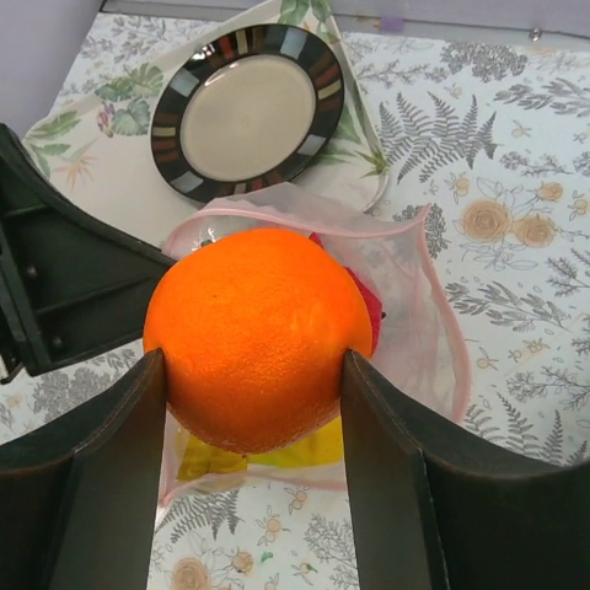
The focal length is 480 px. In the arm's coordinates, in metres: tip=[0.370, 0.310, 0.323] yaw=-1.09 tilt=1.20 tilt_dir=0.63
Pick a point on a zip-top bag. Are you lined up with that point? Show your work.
Zip-top bag: pixel (428, 320)
Where the gripper would land if lowered straight down: (257, 362)
Error right in the image ≈ 0.039 m
Error up in the image ≈ 0.083 m
Image right, in the arm's axes = (cos(yaw), sin(yaw)) = (cos(-1.09), sin(-1.09)) = (0.462, -0.887)
Image up, in the arm's axes = (-sin(yaw), cos(yaw)) = (0.887, 0.462)
Move = error right * image right + error up * image up = 0.039 * (0.462, -0.887) + 0.083 * (0.887, 0.462) = (0.092, 0.004) m
Target = tip + move = (0.370, 0.310) + (0.092, 0.004) = (0.462, 0.314) m
Length of the move = sqrt(0.092^2 + 0.004^2) = 0.092 m
Lined up (within 0.02 m)? 0.092 >= 0.02, so no
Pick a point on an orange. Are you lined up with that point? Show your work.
Orange: pixel (259, 314)
Where the gripper would land if lowered straight down: (257, 362)
Error right in the image ≈ 0.007 m
Error up in the image ≈ 0.010 m
Image right, in the arm's axes = (cos(yaw), sin(yaw)) = (cos(-1.09), sin(-1.09)) = (0.462, -0.887)
Image up, in the arm's axes = (-sin(yaw), cos(yaw)) = (0.887, 0.462)
Move = error right * image right + error up * image up = 0.007 * (0.462, -0.887) + 0.010 * (0.887, 0.462) = (0.012, -0.002) m
Target = tip + move = (0.370, 0.310) + (0.012, -0.002) = (0.382, 0.308) m
Length of the move = sqrt(0.012^2 + (-0.002)^2) = 0.012 m
Lined up (within 0.02 m)? 0.012 < 0.02, so yes
